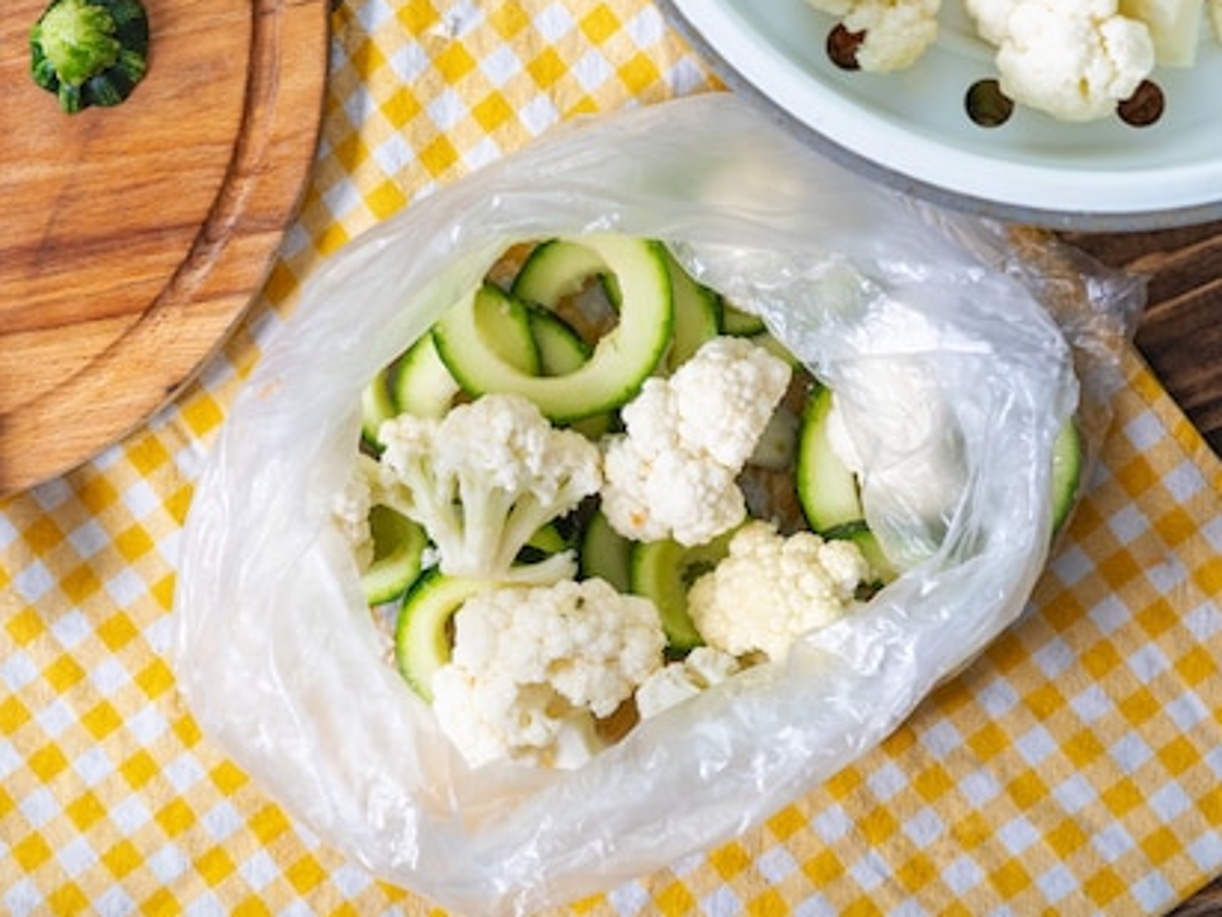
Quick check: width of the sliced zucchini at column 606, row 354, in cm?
5.1
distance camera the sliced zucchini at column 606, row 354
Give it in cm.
85.8
